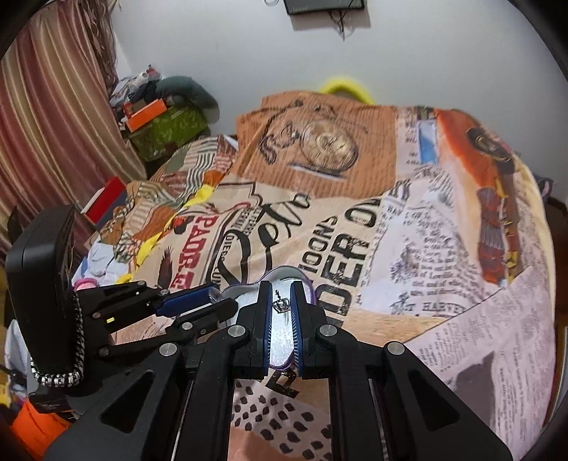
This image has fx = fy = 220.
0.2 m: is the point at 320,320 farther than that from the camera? no
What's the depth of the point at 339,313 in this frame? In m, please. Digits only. 0.205
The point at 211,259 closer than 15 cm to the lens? no
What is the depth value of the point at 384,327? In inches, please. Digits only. 6.8
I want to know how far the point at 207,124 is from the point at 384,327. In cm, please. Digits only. 180.0
